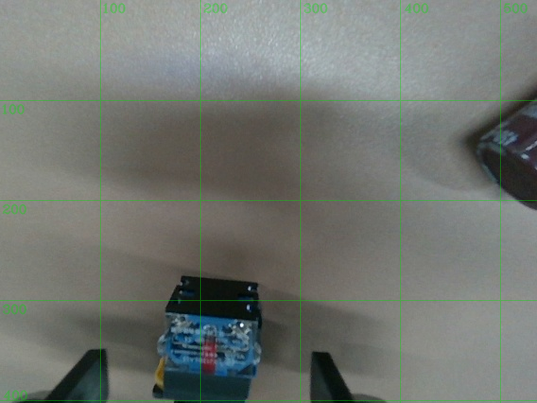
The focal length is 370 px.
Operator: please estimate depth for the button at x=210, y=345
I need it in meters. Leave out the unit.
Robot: 0.129
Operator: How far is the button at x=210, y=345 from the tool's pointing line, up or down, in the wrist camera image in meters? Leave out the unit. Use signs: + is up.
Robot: 0.022
